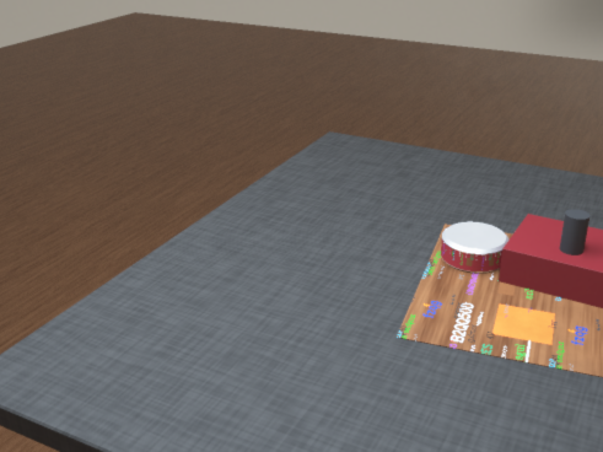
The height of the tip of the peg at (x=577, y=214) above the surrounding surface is 1.9 in.
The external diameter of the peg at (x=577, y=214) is 1.1 in.
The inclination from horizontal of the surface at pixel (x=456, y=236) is 1 degree.
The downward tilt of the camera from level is 27 degrees.
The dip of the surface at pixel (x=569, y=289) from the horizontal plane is 90 degrees.
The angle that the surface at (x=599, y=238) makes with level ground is 0 degrees.
